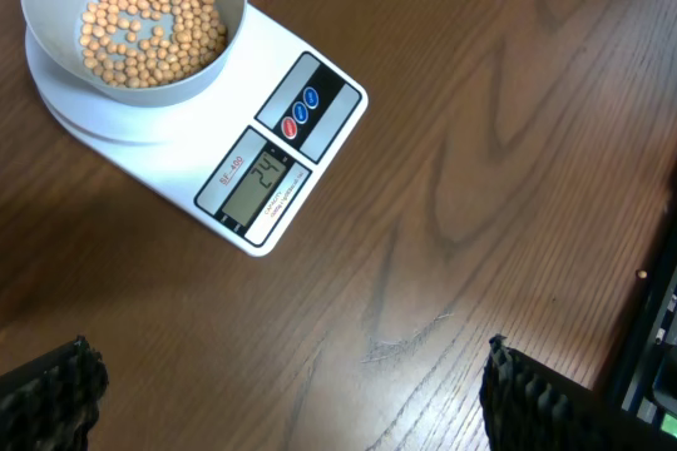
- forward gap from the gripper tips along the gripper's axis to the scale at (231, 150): 201 mm
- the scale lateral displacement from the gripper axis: left 44 mm
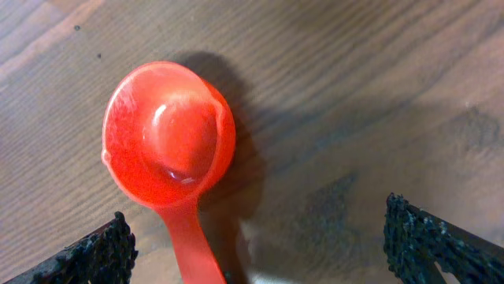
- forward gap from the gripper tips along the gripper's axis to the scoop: 60 mm
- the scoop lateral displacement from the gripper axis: left 45 mm
